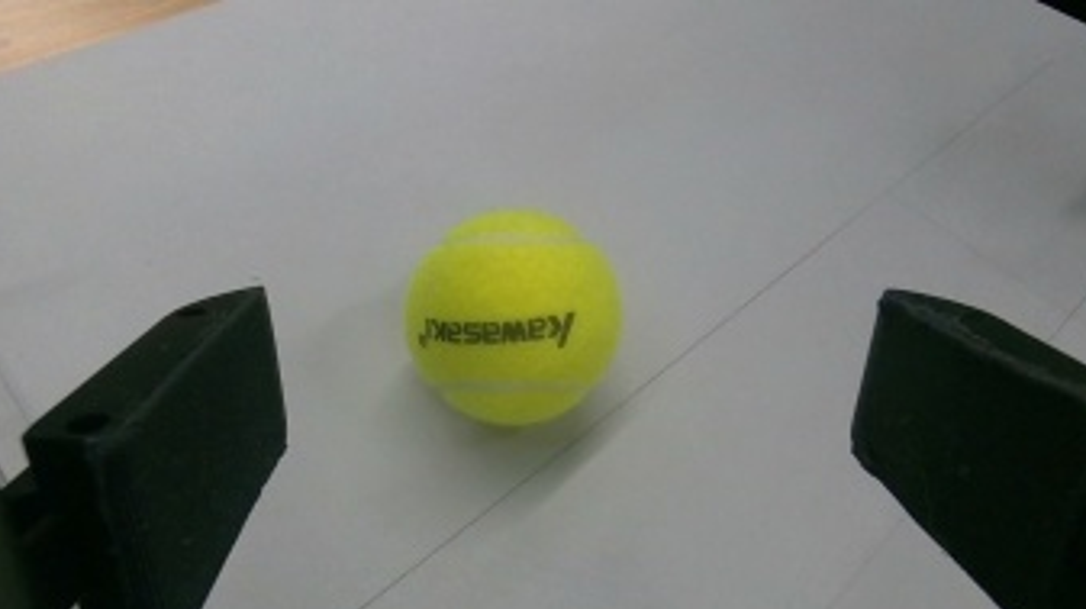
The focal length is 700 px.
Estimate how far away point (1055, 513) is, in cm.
6.9
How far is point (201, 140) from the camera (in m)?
0.298
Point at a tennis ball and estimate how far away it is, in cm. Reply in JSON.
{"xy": [513, 298], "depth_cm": 19.0}
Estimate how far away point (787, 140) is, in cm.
34.3
